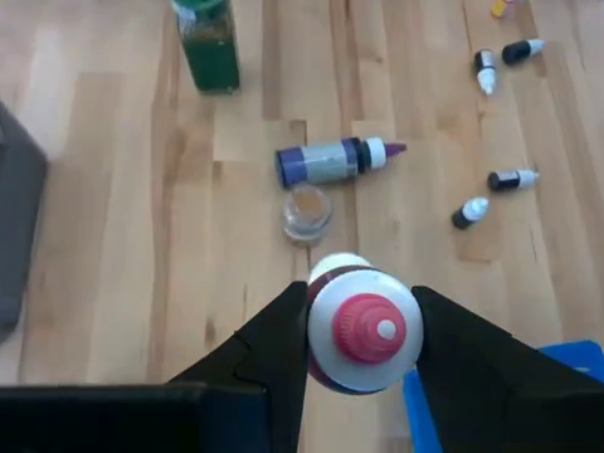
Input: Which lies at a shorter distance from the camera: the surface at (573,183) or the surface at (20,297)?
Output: the surface at (20,297)
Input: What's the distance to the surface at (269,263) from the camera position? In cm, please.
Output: 35.4 cm
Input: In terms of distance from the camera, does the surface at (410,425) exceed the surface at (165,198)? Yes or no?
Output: no
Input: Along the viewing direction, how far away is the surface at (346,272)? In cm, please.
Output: 10.2 cm
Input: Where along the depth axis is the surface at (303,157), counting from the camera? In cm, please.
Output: 34.9 cm
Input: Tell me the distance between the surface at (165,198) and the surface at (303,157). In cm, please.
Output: 12.8 cm
